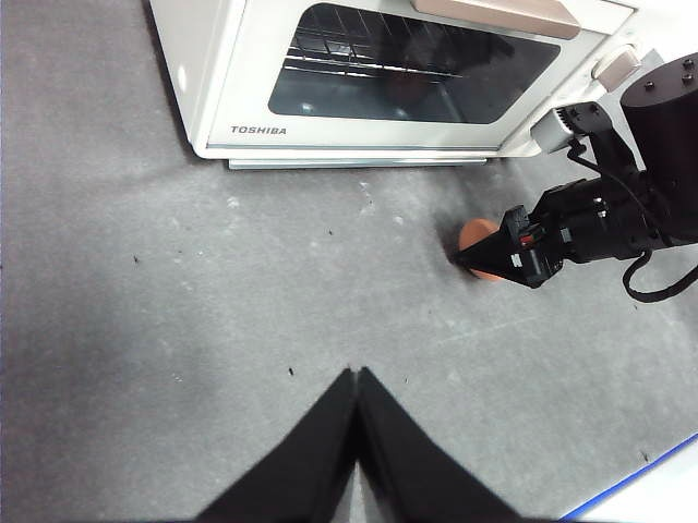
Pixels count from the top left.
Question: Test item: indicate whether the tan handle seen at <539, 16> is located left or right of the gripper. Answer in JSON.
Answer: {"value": "right"}

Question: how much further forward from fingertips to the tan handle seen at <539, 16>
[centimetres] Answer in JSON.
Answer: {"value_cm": 22.5}

